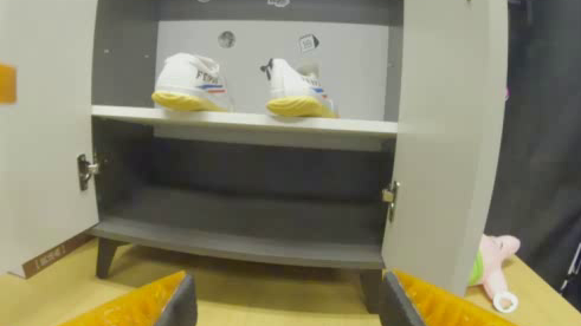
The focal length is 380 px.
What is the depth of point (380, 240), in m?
0.558
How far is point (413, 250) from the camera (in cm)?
36.9
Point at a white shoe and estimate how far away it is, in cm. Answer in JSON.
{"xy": [192, 86], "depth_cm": 47.9}
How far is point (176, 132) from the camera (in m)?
0.784
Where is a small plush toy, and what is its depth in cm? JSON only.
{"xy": [497, 246], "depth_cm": 66.6}
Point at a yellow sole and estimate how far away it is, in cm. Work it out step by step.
Pixel: (297, 108)
Opposite edges: (266, 106), (330, 107)
Span in pixels = sqrt((330 - 266)**2 + (107 - 106)**2) = 64 px
Actual span ~ 8.5 cm
Distance from the camera = focal length * actual span / span in pixels = 380 * 8.5 / 64 = 50.5 cm
